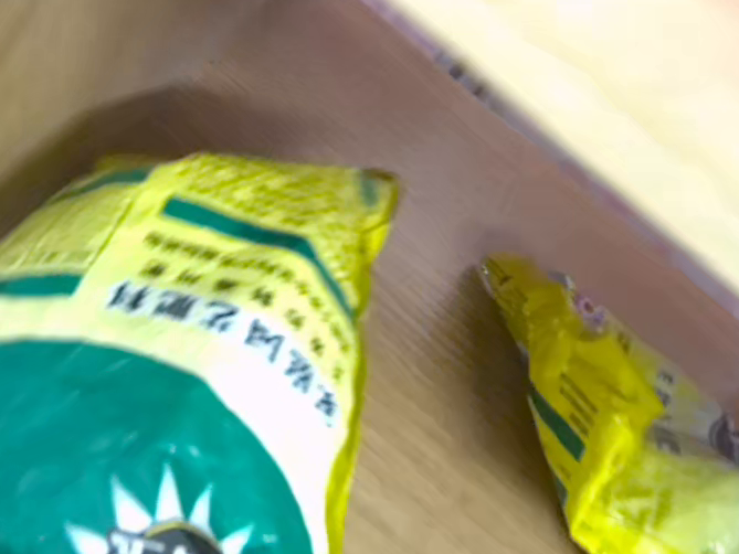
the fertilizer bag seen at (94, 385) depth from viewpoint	10 cm
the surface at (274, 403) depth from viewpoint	11 cm
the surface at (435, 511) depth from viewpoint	24 cm
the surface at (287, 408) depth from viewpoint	11 cm
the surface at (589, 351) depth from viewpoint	22 cm
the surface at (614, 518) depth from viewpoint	23 cm
